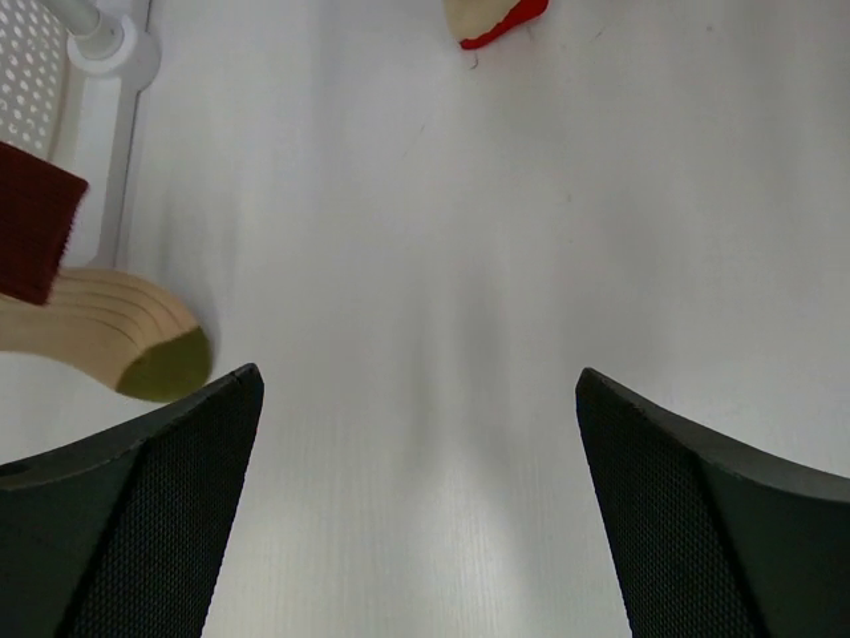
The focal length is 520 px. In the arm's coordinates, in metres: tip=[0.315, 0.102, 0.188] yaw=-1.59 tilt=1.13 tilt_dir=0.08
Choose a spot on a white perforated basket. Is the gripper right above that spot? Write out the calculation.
White perforated basket: at (33, 56)
Going straight down, the gripper lands at: (480, 417)
Error right in the picture ≈ -0.310 m
Error up in the picture ≈ 0.253 m
Picture right, in the arm's axes = (cos(yaw), sin(yaw)) = (cos(-1.59), sin(-1.59)) = (-0.019, -1.000)
Picture up, in the arm's axes = (-sin(yaw), cos(yaw)) = (1.000, -0.019)
Move = error right · picture right + error up · picture up = -0.310 · (-0.019, -1.000) + 0.253 · (1.000, -0.019) = (0.259, 0.305) m
New position = tip + move = (0.315, 0.102) + (0.259, 0.305) = (0.574, 0.407) m
Length of the move = √(0.259² + 0.305²) = 0.400 m
Lined up (within 0.02 m)? 0.400 ≥ 0.02, so no
